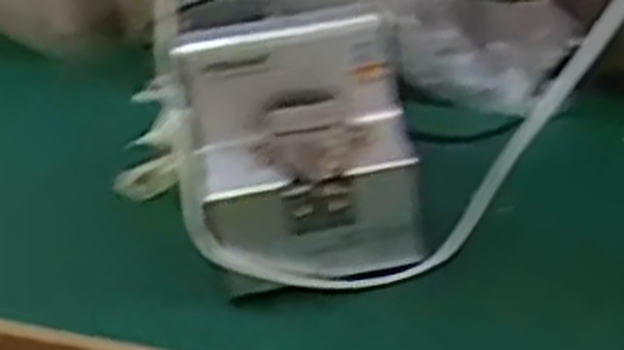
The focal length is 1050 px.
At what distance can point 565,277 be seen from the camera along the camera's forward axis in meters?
0.620

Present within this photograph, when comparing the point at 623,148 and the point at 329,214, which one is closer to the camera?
the point at 329,214

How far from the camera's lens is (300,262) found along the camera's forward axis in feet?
2.025

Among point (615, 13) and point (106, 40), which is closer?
point (615, 13)

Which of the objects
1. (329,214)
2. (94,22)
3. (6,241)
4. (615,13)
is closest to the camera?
(329,214)

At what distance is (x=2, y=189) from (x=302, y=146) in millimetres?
258

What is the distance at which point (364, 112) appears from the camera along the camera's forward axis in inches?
25.15

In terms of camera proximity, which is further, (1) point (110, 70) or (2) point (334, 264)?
(1) point (110, 70)

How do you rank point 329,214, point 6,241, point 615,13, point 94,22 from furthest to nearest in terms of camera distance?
point 94,22 → point 6,241 → point 615,13 → point 329,214

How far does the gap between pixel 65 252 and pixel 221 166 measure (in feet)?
0.608

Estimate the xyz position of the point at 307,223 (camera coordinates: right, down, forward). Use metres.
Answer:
(-0.002, 0.028, 0.608)

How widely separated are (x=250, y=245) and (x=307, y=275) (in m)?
0.040

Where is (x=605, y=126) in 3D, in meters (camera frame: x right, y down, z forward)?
(0.212, -0.035, 0.754)

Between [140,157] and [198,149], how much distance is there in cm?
14.5

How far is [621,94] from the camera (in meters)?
0.772

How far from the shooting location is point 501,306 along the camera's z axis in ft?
2.017

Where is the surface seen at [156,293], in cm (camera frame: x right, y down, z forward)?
(-10.5, 8.1, 72.2)

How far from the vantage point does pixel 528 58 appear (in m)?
0.776

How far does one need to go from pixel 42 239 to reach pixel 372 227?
26.2cm

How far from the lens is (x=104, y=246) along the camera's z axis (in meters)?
0.736

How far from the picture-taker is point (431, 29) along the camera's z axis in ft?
2.601

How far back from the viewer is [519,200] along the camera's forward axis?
0.689 m

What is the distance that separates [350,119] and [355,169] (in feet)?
0.142
